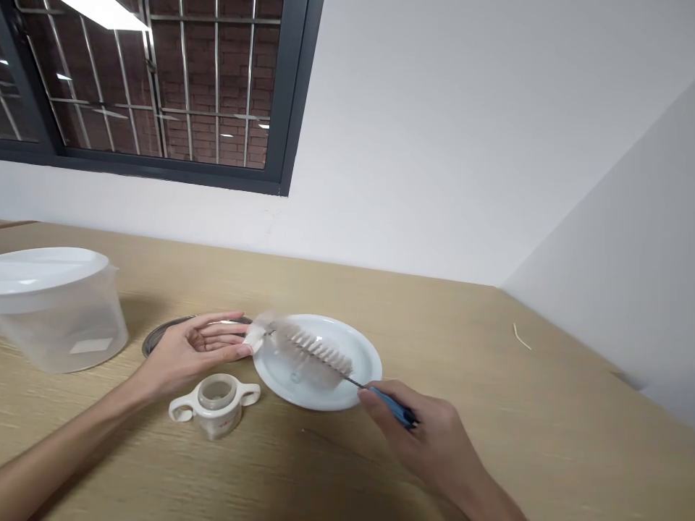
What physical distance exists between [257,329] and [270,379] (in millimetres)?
113

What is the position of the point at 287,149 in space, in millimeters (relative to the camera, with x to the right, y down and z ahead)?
(-177, -437, 643)

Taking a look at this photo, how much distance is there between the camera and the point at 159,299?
17.42 inches

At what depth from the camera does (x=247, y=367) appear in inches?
13.42

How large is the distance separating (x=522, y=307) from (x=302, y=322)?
30.87 inches

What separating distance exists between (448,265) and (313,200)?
74.4cm

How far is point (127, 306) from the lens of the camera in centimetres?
39.3

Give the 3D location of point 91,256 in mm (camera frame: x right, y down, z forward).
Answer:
(-338, -7, 224)

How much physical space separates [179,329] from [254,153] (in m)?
1.60

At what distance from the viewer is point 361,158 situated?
42.58 inches

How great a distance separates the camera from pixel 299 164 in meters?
1.05

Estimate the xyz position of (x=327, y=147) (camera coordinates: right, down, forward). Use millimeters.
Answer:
(-97, -700, 1063)

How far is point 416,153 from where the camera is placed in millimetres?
1059

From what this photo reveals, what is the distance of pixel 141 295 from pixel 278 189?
1.846ft

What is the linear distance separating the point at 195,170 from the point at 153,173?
0.16 meters

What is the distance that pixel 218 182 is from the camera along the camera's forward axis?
677 millimetres

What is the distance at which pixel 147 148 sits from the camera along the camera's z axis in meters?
1.33

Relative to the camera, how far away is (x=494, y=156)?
1031 mm
